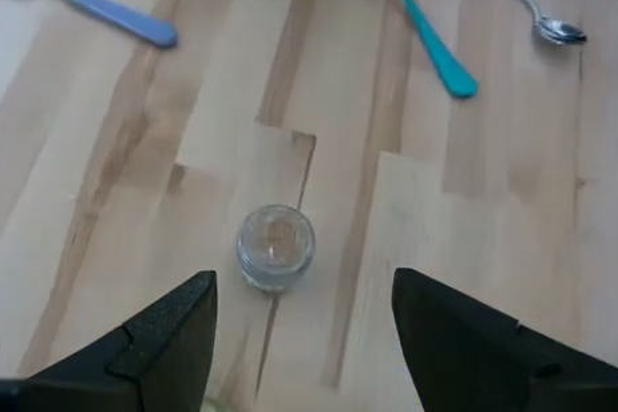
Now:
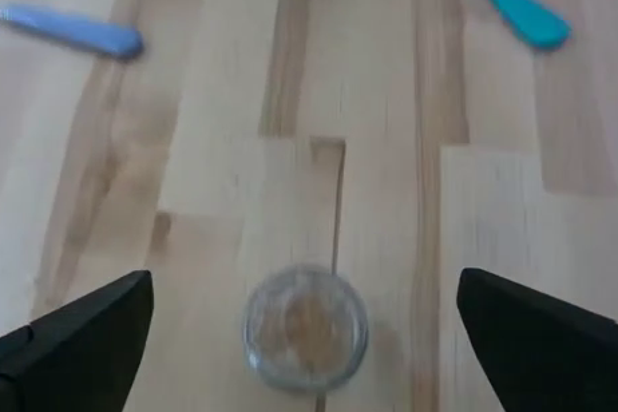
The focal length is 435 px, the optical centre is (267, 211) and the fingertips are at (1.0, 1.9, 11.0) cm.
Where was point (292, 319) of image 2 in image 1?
[272, 230]
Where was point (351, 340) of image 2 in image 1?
[305, 248]
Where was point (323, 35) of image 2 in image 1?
[311, 60]
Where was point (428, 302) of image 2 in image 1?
[354, 259]
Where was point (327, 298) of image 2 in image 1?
[294, 221]
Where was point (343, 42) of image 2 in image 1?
[325, 67]
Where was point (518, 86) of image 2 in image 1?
[438, 120]
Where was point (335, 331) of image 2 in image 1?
[297, 239]
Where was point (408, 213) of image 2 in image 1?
[351, 194]
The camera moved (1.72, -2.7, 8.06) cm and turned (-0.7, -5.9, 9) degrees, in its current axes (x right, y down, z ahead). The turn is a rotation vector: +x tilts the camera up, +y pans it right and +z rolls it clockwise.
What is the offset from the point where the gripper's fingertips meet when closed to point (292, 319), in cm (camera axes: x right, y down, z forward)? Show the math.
Same point in image 1: (272, 230)
Lens distortion: small
With the camera's turn undone = (272, 230) rotated by (0.7, 5.9, -9) degrees = (319, 220)
Shift in y = 220 − 319 = -99 px
Pixels from centre = 220 − 211 = 9 px
Depth = (focal length × move down − pixels from centre × move ahead) / shift = (435 × (-2.7) − 9 × 8.06) / (-99) = (-1174.5 − 72.54) / (-99) = -1247.04 / (-99) = 12.6 cm
Right of the camera = (x − centre x) × depth / focal length = (292 − 267) × 12.6 / 435 = 0.7 cm
Down from the camera = (y − centre y) × depth / focal length = (319 − 211) × 12.6 / 435 = 3.1 cm
From the fingertips = (right, down, depth) − fingertips = (0.7, 3.1, 12.6) − (1.0, 1.9, 11.0) = (-0.3, 1.2, 1.6) cm
If I closed now, would that point be between the fingertips? maybe
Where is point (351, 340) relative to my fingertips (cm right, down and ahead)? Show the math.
Same point in image 1: (305, 248)
Lens distortion: small
With the camera's turn undone = (305, 248) rotated by (0.7, 5.9, -9) degrees = (355, 233)
Shift in y = 233 − 340 = -107 px
Pixels from centre = 233 − 211 = 22 px
Depth = (focal length × move down − pixels from centre × move ahead) / shift = (435 × (-2.7) − 22 × 8.06) / (-107) = (-1174.5 − 177.32) / (-107) = -1351.82 / (-107) = 12.6 cm
Right of the camera = (x − centre x) × depth / focal length = (351 − 267) × 12.6 / 435 = 2.4 cm
Down from the camera = (y − centre y) × depth / focal length = (340 − 211) × 12.6 / 435 = 3.7 cm
From the fingertips = (right, down, depth) − fingertips = (2.4, 3.7, 12.6) − (1.0, 1.9, 11.0) = (1.4, 1.8, 1.6) cm
If I closed now, would that point be between the fingertips? no
